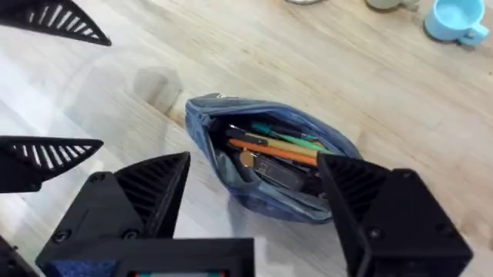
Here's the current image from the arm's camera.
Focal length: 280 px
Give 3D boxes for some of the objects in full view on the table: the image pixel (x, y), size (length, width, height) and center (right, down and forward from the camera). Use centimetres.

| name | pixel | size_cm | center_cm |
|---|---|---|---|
| blue pencil case | [203, 114] | [19.7, 11.1, 9.9] | [1.4, 2.1, 33.3] |

